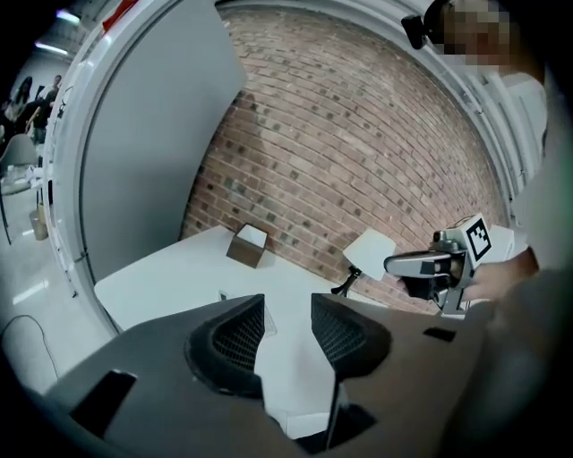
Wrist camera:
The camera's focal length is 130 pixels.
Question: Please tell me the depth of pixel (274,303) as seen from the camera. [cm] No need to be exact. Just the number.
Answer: 40

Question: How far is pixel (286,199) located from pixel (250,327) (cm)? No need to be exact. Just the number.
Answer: 60

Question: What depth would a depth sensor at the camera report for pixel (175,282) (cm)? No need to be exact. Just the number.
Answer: 27

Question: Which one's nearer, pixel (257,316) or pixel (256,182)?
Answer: pixel (257,316)

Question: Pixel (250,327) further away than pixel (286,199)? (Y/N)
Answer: N

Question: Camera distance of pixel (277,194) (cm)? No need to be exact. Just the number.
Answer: 63

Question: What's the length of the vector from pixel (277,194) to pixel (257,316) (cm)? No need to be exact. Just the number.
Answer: 59

